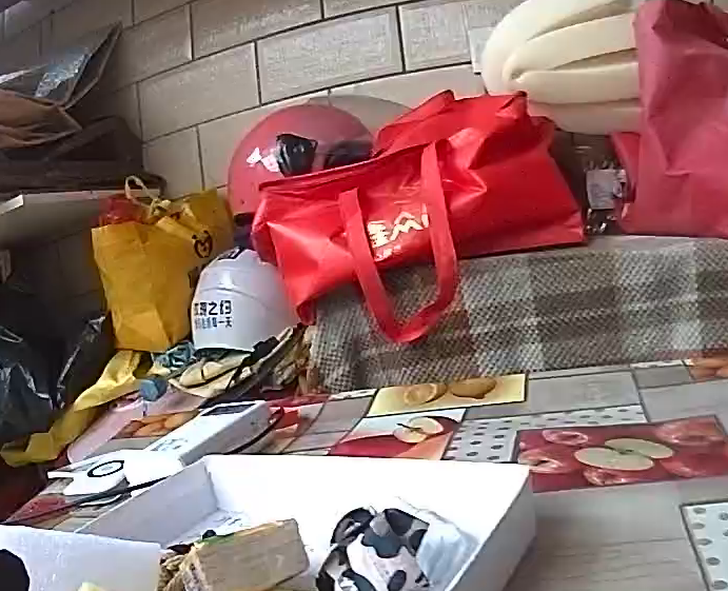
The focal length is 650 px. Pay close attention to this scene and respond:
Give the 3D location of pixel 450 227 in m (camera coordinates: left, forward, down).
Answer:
(-0.096, 0.743, -0.080)

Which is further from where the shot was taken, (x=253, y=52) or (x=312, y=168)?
(x=253, y=52)

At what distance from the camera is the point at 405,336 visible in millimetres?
791

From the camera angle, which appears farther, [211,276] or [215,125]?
[215,125]

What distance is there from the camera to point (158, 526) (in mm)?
405

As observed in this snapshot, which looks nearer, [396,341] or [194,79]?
[396,341]

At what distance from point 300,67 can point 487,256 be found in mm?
611

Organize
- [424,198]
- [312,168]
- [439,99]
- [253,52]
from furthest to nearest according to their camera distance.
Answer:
[253,52] → [312,168] → [439,99] → [424,198]

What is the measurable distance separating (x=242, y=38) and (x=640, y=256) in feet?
2.856

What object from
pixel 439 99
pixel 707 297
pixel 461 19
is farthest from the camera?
pixel 461 19

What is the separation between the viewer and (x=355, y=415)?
636 mm

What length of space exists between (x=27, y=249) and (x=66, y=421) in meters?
0.443

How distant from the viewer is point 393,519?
0.822ft

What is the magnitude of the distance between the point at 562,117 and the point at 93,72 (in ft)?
2.958

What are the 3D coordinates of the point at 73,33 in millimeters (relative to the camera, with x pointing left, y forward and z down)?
(671, 1307, -637)

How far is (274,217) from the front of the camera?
86.4cm

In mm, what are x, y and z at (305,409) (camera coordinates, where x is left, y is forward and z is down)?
(63, 683, 118)

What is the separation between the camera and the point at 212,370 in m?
0.955

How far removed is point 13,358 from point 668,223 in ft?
3.370

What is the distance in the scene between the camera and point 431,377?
80.8cm

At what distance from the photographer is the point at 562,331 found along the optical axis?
74.6cm

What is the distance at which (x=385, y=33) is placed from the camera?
1117 millimetres

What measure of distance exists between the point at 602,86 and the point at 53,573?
0.807 m
